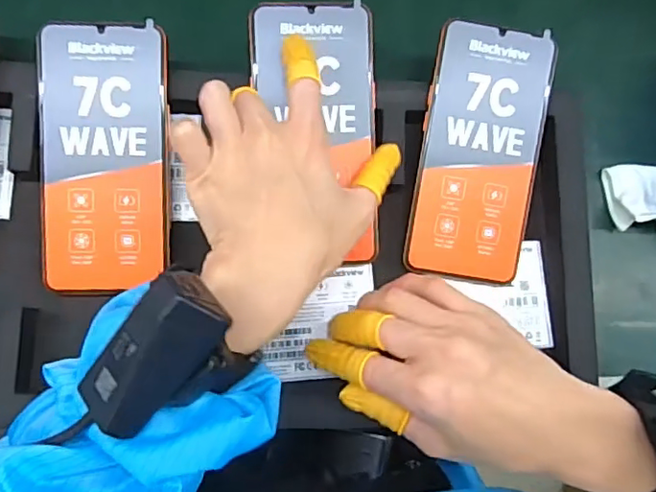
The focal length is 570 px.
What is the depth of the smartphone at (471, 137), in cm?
36.5
